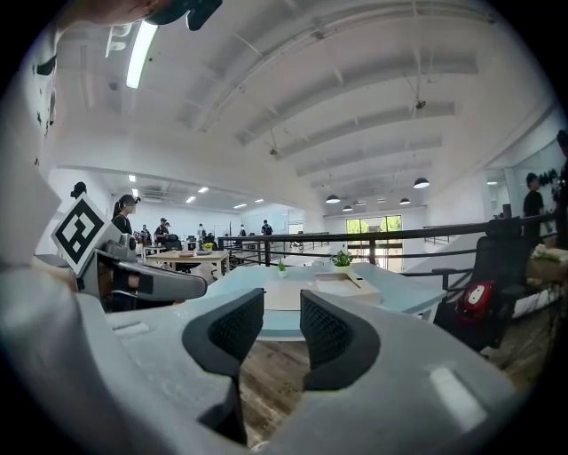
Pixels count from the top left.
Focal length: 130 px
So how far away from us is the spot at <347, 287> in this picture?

I'd say 0.63 m.

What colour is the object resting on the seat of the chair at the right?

The object on the chair's seat is mainly red.

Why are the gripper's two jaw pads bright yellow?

The gripper's two jaw pads are actually black, not bright yellow.

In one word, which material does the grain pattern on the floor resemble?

Wood

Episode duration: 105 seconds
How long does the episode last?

The episode lasts 105 seconds.

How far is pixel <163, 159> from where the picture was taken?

Roughly 2.06 m from the viewpoint.

